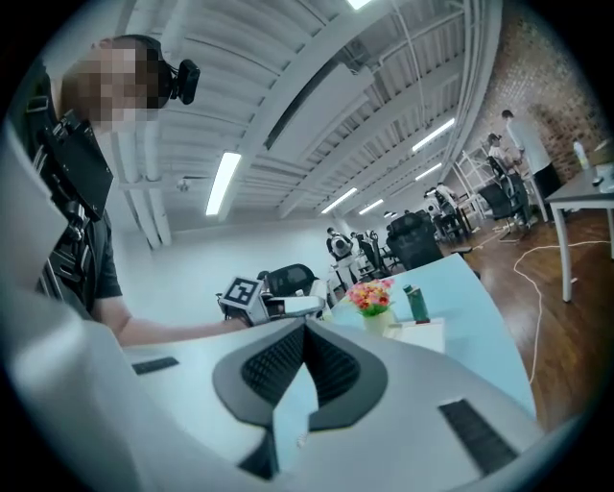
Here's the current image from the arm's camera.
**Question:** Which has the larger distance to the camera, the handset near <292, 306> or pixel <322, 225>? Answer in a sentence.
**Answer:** Of the pair the handset near <292, 306> and pixel <322, 225>, the one farther out is pixel <322, 225>.

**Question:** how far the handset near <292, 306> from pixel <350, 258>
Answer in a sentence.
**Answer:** The actual distance between the handset near <292, 306> and pixel <350, 258> is close to 291 cm.

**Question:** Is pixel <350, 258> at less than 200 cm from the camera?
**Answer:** no

